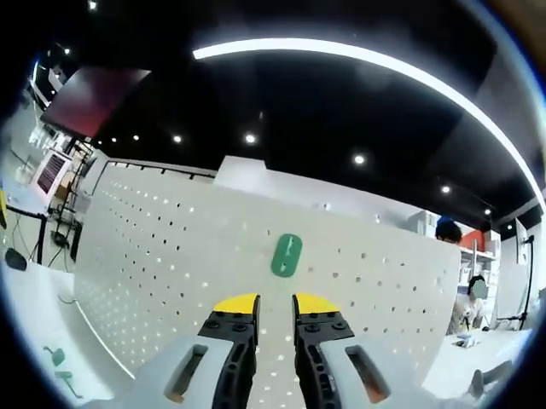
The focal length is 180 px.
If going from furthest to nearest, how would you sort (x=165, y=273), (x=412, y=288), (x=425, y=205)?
(x=425, y=205) → (x=165, y=273) → (x=412, y=288)

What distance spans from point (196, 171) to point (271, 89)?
2.660 metres

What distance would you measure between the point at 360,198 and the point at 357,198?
2.42 inches

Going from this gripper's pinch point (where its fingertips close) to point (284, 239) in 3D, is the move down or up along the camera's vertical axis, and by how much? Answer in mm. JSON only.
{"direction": "up", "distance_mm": 26}

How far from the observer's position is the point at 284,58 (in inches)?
56.30

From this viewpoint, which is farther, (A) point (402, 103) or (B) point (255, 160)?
(B) point (255, 160)

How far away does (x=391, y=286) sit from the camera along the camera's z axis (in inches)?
6.00

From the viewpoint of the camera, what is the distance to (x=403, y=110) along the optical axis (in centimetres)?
146.9

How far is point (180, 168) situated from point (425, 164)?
4.911 m

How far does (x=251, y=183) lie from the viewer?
9.176 feet

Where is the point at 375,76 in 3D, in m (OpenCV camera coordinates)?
(1.056, -1.425, 1.282)

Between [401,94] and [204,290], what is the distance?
2324 millimetres

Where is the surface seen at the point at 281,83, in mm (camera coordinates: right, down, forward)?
(61, -1496, 1741)

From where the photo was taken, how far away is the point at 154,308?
171 millimetres

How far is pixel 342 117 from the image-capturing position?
190.4 centimetres

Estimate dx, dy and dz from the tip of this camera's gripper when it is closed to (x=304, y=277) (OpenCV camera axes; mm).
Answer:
(17, 11, 42)

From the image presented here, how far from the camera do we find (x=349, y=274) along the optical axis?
164mm

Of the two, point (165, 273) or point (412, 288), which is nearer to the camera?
point (412, 288)

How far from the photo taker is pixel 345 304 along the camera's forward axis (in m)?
0.154

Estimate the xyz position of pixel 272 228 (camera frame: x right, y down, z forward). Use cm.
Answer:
(-0.3, 1.9, 18.9)

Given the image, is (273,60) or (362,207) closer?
(273,60)

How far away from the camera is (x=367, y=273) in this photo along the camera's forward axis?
0.161m

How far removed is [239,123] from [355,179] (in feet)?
6.608

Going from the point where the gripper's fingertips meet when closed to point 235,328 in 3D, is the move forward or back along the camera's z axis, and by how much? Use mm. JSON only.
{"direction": "back", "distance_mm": 58}

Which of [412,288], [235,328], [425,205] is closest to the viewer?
[235,328]

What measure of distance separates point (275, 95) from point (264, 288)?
229.6 cm

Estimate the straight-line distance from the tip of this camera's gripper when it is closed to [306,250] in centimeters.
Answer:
5.6
